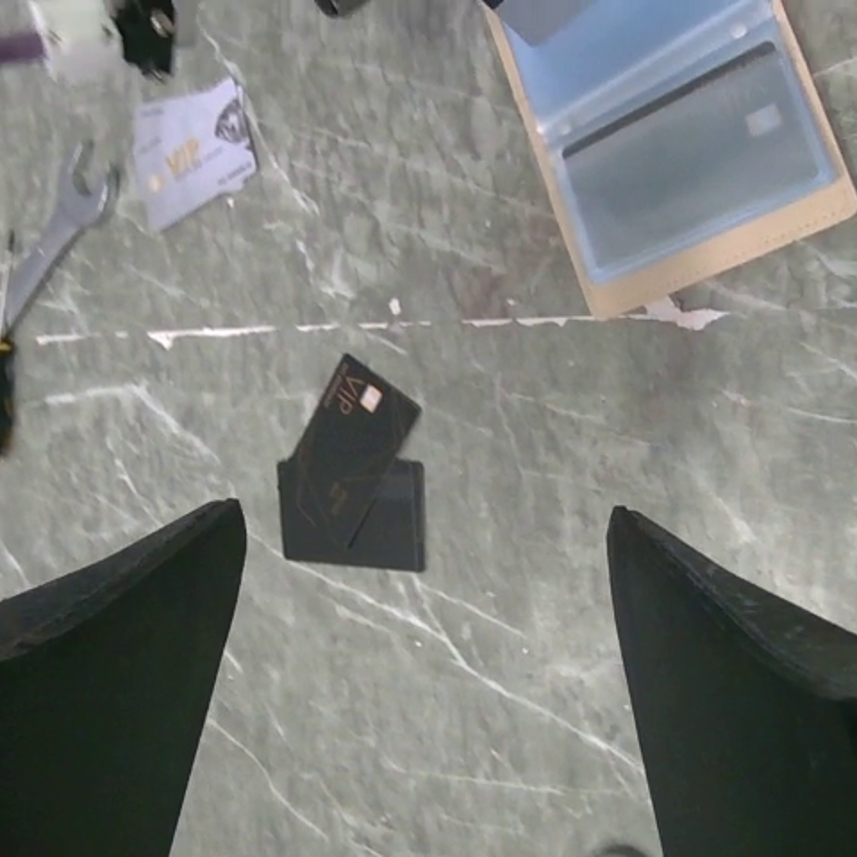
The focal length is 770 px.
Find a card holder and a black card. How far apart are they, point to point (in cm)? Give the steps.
Card holder: at (695, 177), depth ≈ 28.6 cm
Black card: at (365, 418), depth ≈ 38.3 cm
Offset across the image ≈ 16.0 cm
Depth offset = 38.3 - 28.6 = 9.7 cm
Straight-line distance = √(offset across the image² + depth offset²) = √(16.0² + 9.7²) = 18.7 cm
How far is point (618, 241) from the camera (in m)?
0.303
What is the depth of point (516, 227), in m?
0.336
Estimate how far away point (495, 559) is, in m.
0.356
